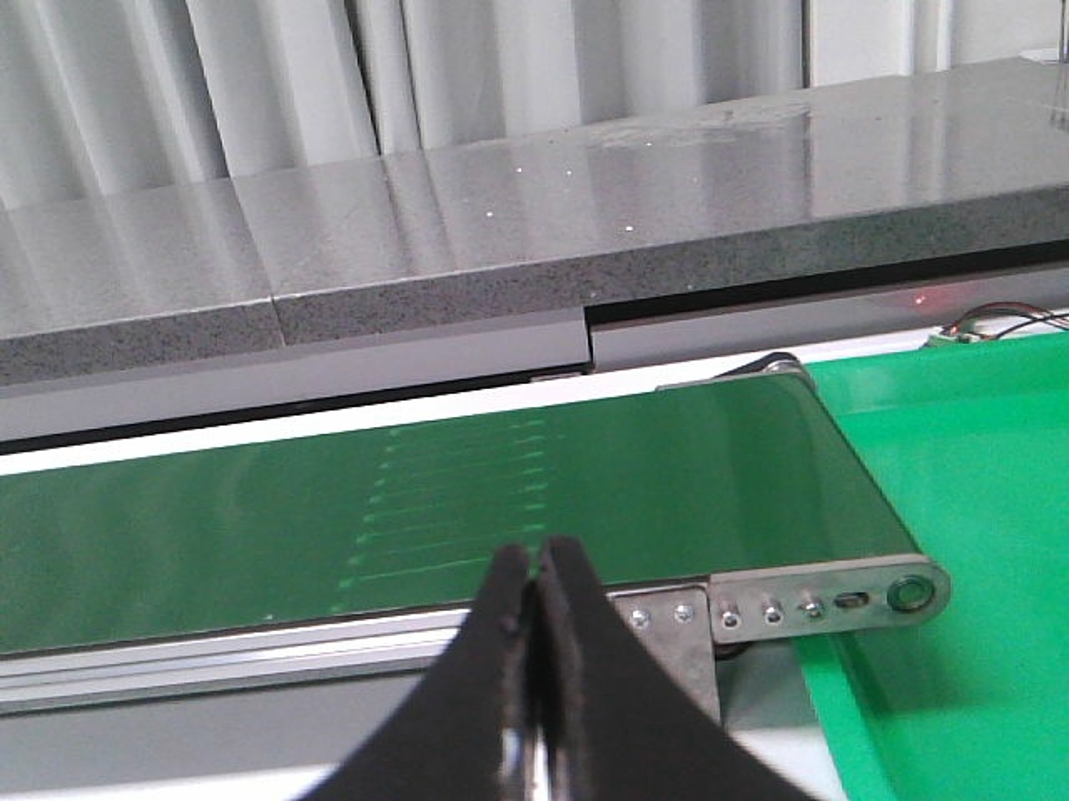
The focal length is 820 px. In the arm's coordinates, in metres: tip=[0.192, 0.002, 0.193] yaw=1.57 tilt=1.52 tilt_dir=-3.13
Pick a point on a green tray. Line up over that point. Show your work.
Green tray: pixel (947, 708)
Spot straight below the gripper: below the picture
Offset right in the picture ≈ 0.127 m
Offset up in the picture ≈ 0.142 m
Picture right, in the arm's axes = (cos(yaw), sin(yaw)) = (cos(1.57), sin(1.57)) = (0.001, 1.000)
Picture up, in the arm's axes = (-sin(yaw), cos(yaw)) = (-1.000, 0.001)
Move = offset right · picture right + offset up · picture up = 0.127 · (0.001, 1.000) + 0.142 · (-1.000, 0.001) = (-0.142, 0.127) m
Goal = tip + move = (0.192, 0.002) + (-0.142, 0.127) = (0.050, 0.129) m
Distance to move = √((-0.142)² + 0.127²) = 0.191 m
Lined up before moving (within 0.02 m)? 0.191 ≥ 0.02, so no
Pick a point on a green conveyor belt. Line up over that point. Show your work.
Green conveyor belt: pixel (685, 483)
Spot straight below the gripper: below the picture
Offset right in the picture ≈ 0.046 m
Offset up in the picture ≈ 0.210 m
Picture right, in the arm's axes = (cos(yaw), sin(yaw)) = (cos(1.57), sin(1.57)) = (0.001, 1.000)
Picture up, in the arm's axes = (-sin(yaw), cos(yaw)) = (-1.000, 0.001)
Move = offset right · picture right + offset up · picture up = 0.046 · (0.001, 1.000) + 0.210 · (-1.000, 0.001) = (-0.210, 0.046) m
Goal = tip + move = (0.192, 0.002) + (-0.210, 0.046) = (-0.018, 0.048) m
Distance to move = √((-0.210)² + 0.046²) = 0.215 m
Lined up before moving (within 0.02 m)? 0.215 ≥ 0.02, so no
